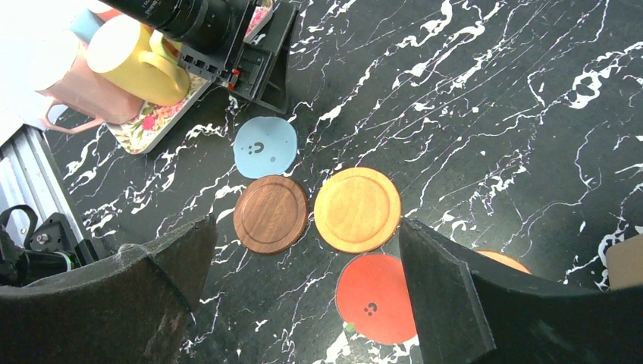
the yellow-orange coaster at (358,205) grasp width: 8.9 centimetres
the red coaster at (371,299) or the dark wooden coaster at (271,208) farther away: the dark wooden coaster
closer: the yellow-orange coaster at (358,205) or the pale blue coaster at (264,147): the yellow-orange coaster
